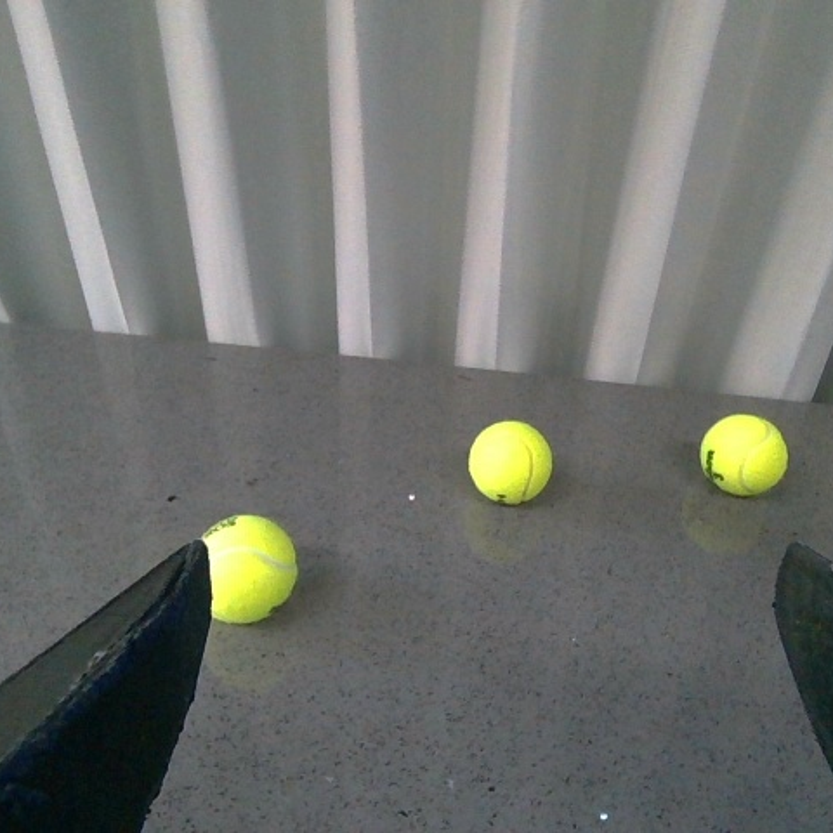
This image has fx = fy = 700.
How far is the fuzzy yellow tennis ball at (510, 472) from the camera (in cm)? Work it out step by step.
Actual span ≈ 6.6 cm
Endpoints: (510, 420), (510, 504)
Span in the image = 504 - 420 = 84 px
Distance from the camera = focal length × actual span / span in the image = 700 × 6.6 / 84 = 55.0 cm
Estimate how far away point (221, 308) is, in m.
0.785
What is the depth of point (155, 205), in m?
0.747
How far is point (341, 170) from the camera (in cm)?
67.5
